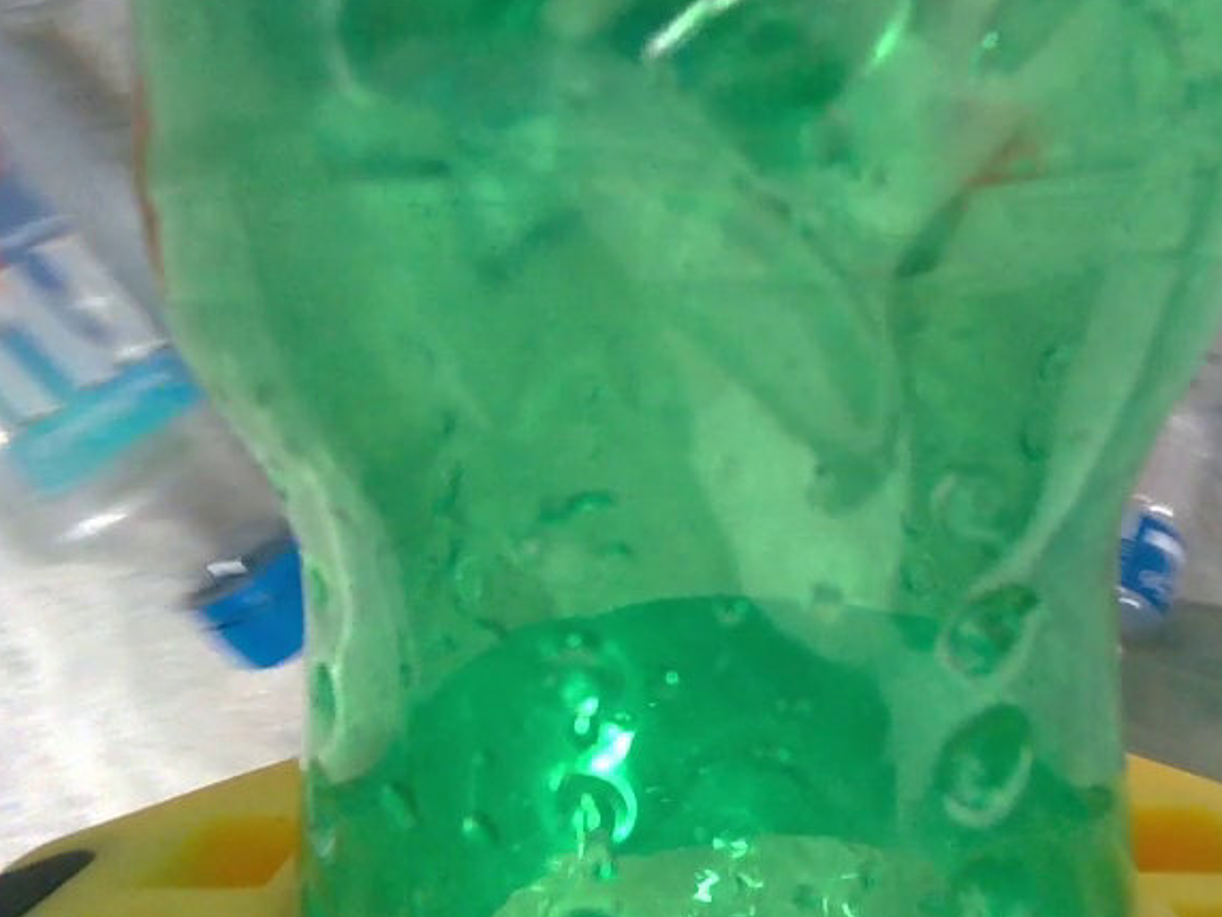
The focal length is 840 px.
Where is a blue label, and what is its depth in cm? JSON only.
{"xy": [1150, 548], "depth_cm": 43.4}
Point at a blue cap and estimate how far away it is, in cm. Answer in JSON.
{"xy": [253, 610], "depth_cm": 17.9}
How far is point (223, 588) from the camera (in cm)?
17.8
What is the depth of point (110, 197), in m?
0.194
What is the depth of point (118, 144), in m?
0.195
